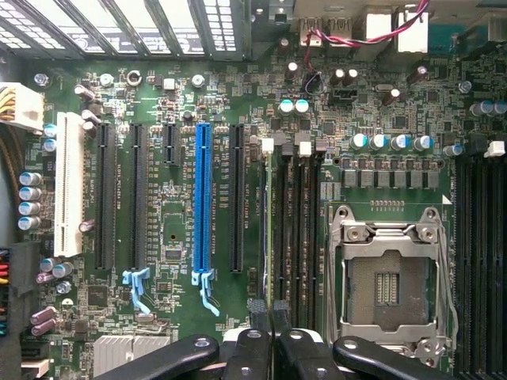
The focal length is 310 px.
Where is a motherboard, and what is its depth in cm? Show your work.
Location: (207, 188)
Endpoints: (24, 218), (458, 209)
Apparent size = √((458 − 24)² + (218 − 209)²) = 434 px
True size ≈ 27.6 cm
Depth = focal length × true size ÷ apparent size = 310 × 27.6 ÷ 434 = 19.7 cm
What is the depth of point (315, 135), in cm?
20.1
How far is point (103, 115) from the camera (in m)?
0.200
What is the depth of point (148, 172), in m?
0.200
